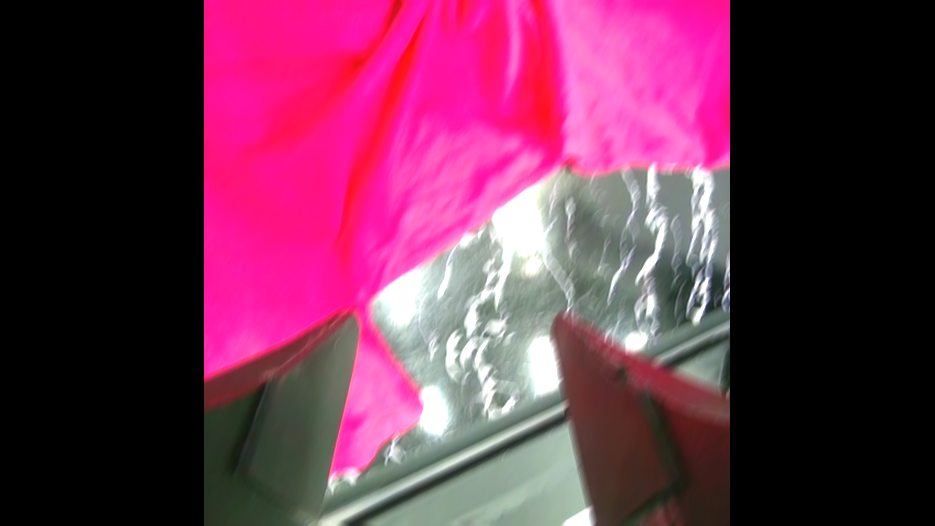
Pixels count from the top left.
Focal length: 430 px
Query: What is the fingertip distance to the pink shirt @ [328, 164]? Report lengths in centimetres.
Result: ~11.6 cm
